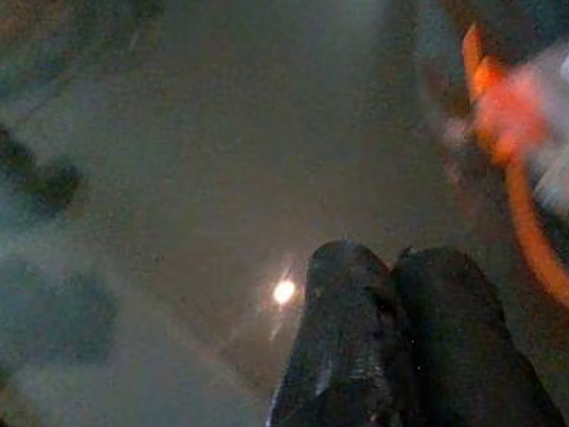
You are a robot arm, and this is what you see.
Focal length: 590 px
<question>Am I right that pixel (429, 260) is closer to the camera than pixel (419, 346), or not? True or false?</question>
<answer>False</answer>
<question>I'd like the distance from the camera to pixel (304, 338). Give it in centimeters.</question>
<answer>From the viewpoint of this photo, pixel (304, 338) is 7.1 centimetres away.</answer>
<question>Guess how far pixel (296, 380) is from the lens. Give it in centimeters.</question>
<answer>Looking through the camera, pixel (296, 380) is about 6.6 centimetres away.</answer>
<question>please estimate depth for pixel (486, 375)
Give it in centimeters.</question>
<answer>Pixel (486, 375) is at a depth of 6.4 centimetres.</answer>
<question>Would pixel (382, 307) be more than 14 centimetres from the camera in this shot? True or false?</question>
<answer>False</answer>
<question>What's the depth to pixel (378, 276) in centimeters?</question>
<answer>The camera is separated from pixel (378, 276) by 7.7 centimetres.</answer>
